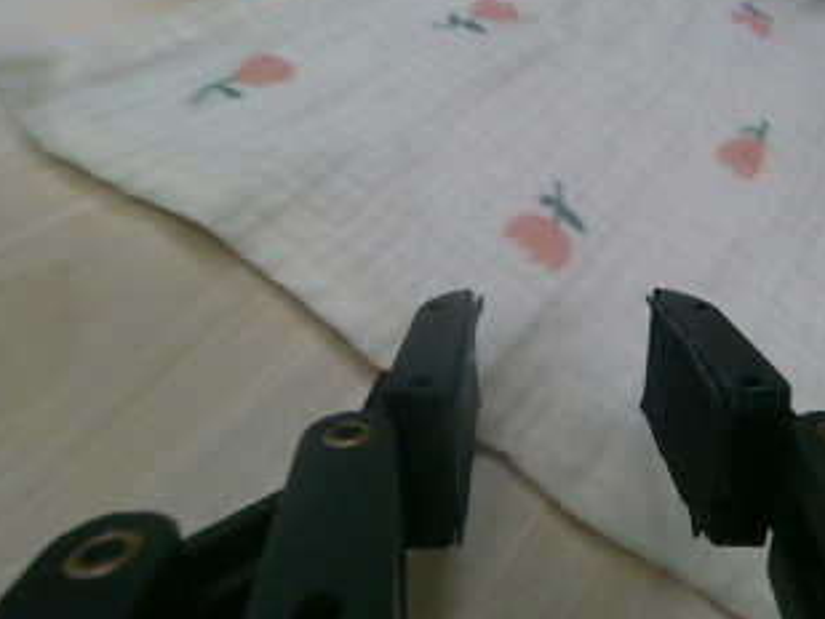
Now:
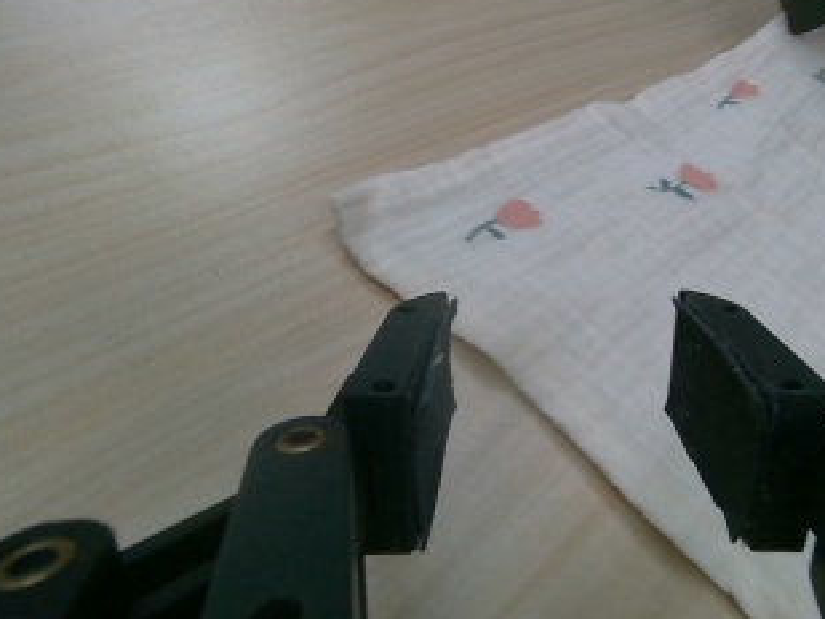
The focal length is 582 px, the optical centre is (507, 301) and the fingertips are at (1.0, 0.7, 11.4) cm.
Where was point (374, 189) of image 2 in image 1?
[60, 53]
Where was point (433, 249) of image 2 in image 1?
[143, 116]
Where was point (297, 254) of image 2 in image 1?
out of view
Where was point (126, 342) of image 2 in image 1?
out of view
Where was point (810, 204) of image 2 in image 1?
[636, 29]
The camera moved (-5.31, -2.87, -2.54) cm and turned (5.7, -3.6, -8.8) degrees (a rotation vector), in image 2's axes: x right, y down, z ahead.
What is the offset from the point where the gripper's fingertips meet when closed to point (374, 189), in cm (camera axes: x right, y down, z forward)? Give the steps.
In image 1: (60, 53)
Lens distortion: small
Corrected for the turn = (60, 53) rotated by (-5.7, 3.6, 8.8) degrees = (166, 71)
Parallax in x = 166 − 374 = -208 px
Pixels from centre = 166 − 507 = -341 px
Depth = (focal length × move right − pixels from centre × move ahead) / parallax = (582 × (-5.31) − (-341) × (-2.54)) / (-208) = (-3090.42 − 866.14) / (-208) = -3956.56 / (-208) = 19.0 cm
Right of the camera = (x − centre x) × depth / focal length = (374 − 507) × 19.0 / 582 = -4.3 cm
Down from the camera = (y − centre y) × depth / focal length = (189 − 301) × 19.0 / 582 = -3.7 cm
Offset = (right, down, depth) − fingertips = (-4.3, -3.7, 19.0) − (1.0, 0.7, 11.4) = (-5.3, -4.4, 7.6) cm
If I closed now, would that point be between the fingertips? no
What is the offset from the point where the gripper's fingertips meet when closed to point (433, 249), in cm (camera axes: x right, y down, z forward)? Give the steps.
In image 1: (143, 116)
Lens distortion: small
Corrected for the turn = (143, 116) rotated by (-5.7, 3.6, 8.8) degrees = (227, 136)
Parallax in x = 227 − 433 = -206 px
Pixels from centre = 227 − 507 = -280 px
Depth = (focal length × move right − pixels from centre × move ahead) / parallax = (582 × (-5.31) − (-280) × (-2.54)) / (-206) = (-3090.42 − 711.2) / (-206) = -3801.62 / (-206) = 18.5 cm
Right of the camera = (x − centre x) × depth / focal length = (433 − 507) × 18.5 / 582 = -2.4 cm
Down from the camera = (y − centre y) × depth / focal length = (249 − 301) × 18.5 / 582 = -1.7 cm
Offset = (right, down, depth) − fingertips = (-2.4, -1.7, 18.5) − (1.0, 0.7, 11.4) = (-3.4, -2.4, 7.1) cm
If I closed now, would that point be between the fingertips? no
